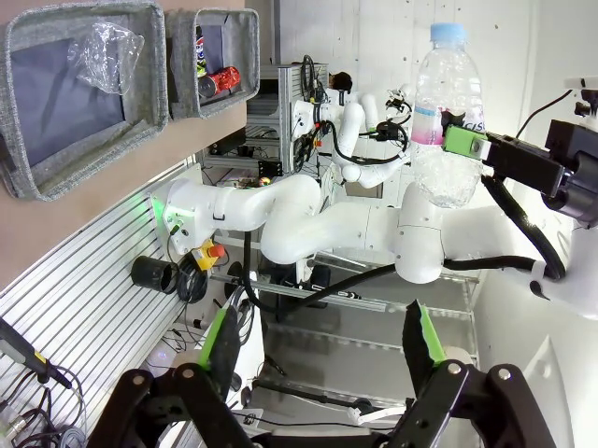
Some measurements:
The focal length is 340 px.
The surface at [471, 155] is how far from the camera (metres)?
0.259
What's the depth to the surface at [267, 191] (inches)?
33.2
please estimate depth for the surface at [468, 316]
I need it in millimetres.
3398
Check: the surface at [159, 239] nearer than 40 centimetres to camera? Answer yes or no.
No
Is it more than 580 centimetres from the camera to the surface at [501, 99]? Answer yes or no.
No
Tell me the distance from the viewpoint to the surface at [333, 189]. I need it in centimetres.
275.2
